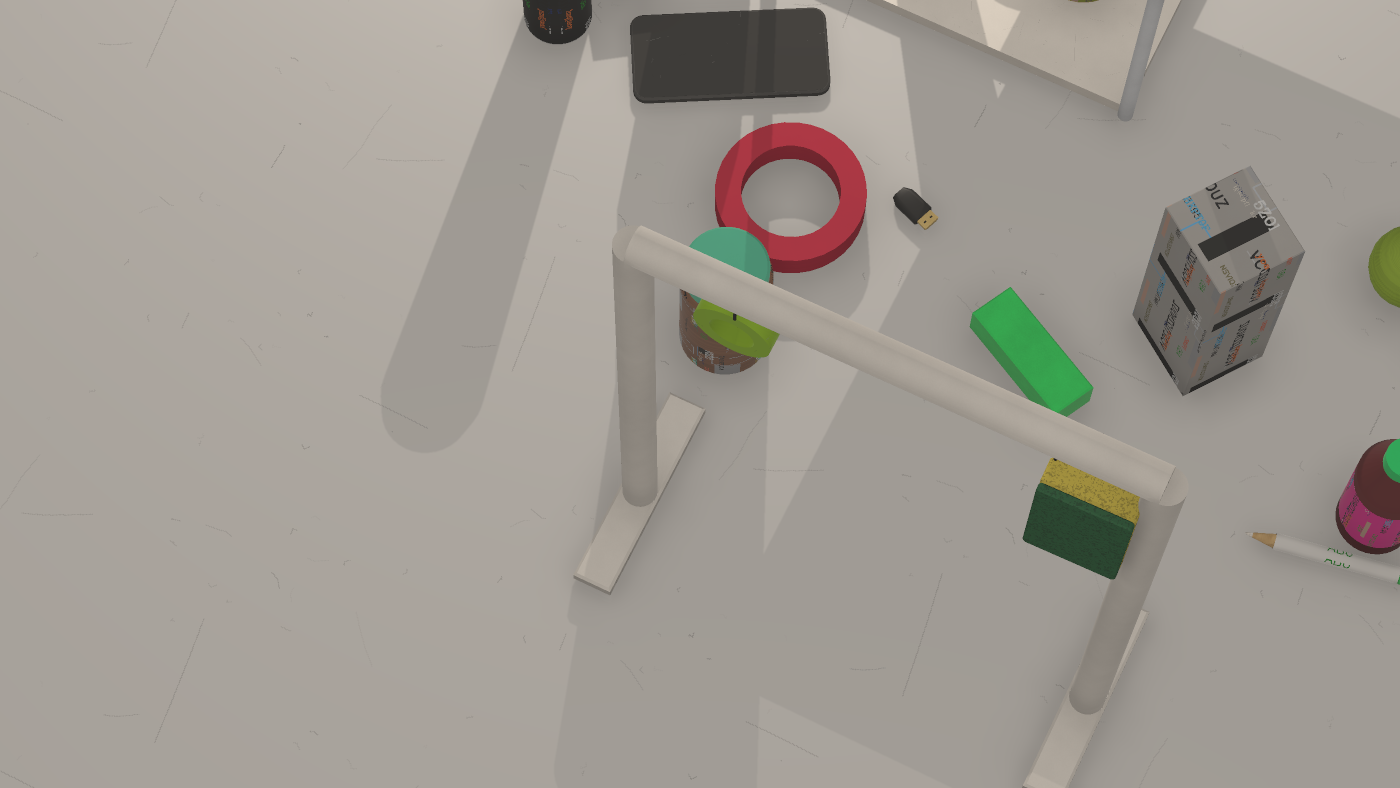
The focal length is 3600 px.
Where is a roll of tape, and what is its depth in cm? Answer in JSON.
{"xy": [807, 150], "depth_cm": 275.3}
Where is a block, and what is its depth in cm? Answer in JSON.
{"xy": [1030, 354], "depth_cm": 268.3}
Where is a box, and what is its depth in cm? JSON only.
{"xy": [1217, 280], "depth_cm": 252.1}
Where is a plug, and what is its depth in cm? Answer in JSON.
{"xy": [914, 208], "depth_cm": 274.8}
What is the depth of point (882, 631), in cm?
263.7
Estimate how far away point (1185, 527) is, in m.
2.67
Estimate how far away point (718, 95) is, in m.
2.78
